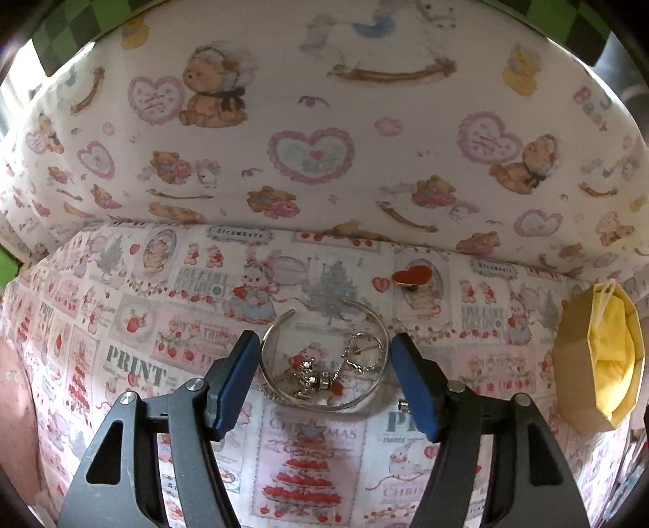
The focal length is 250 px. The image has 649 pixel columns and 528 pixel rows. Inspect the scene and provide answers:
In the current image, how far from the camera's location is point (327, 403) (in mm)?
110

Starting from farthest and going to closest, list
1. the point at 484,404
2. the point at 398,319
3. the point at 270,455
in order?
the point at 398,319 > the point at 270,455 > the point at 484,404

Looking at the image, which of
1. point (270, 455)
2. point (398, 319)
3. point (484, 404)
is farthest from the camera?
point (398, 319)

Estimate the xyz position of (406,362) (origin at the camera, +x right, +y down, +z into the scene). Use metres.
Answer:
(0.035, 0.038, 0.096)

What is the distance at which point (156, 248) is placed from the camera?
14.6 cm

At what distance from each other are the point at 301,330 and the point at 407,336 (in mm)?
54

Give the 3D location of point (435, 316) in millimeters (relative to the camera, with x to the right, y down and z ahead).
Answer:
(65, 26, 131)

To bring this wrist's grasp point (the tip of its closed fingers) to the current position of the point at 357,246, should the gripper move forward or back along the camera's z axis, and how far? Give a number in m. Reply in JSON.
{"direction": "forward", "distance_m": 0.022}

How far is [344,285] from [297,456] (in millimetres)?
96

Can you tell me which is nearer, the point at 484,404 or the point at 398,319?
the point at 484,404

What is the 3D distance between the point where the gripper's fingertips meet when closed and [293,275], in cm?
3.8

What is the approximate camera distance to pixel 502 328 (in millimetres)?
126

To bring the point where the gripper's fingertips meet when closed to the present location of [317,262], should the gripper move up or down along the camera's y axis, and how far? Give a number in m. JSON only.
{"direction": "up", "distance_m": 0.040}

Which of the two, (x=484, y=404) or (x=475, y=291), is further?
(x=475, y=291)

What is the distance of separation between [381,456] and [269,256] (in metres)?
0.129

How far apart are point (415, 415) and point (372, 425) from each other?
3.8 cm

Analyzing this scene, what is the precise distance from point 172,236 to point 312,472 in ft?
0.558

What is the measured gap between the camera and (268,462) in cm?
9.5

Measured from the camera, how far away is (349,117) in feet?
0.290

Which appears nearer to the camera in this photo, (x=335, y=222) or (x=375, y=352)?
(x=375, y=352)

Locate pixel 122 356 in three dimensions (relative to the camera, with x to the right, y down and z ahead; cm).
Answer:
(-12.1, 5.1, 10.8)

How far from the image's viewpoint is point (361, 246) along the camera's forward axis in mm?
153

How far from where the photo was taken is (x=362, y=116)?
0.286 ft

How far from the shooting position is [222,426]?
0.062 m

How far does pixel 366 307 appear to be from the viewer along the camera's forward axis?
0.437 feet

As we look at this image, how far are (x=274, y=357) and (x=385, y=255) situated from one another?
8.8 cm

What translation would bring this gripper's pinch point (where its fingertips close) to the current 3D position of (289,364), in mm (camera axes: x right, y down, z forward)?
(-17, 12, -12)
